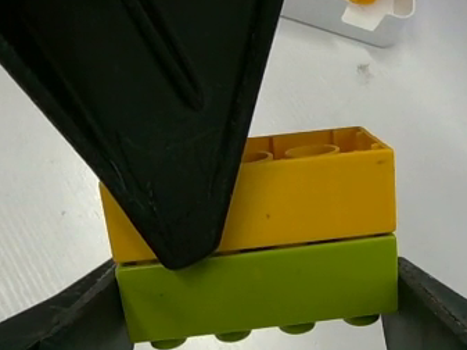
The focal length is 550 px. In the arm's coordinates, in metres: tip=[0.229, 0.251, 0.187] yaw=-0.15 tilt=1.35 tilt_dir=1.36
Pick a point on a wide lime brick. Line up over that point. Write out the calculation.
Wide lime brick: at (329, 279)
Going straight down, the gripper lands at: (258, 267)
Error right in the image: about 0.011 m
Error up in the image: about -0.011 m
Image right, in the arm's axes = (cos(yaw), sin(yaw)) = (cos(-0.15), sin(-0.15)) = (0.989, -0.149)
Image up, in the arm's axes = (-sin(yaw), cos(yaw)) = (0.149, 0.989)
Move = error right * image right + error up * image up = 0.011 * (0.989, -0.149) + (-0.011) * (0.149, 0.989) = (0.009, -0.013) m
New position = tip + move = (0.229, 0.251) + (0.009, -0.013) = (0.238, 0.238) m
Distance to move = sqrt(0.009^2 + (-0.013)^2) = 0.016 m
Lined up before moving (within 0.02 m)? 0.016 < 0.02, so yes
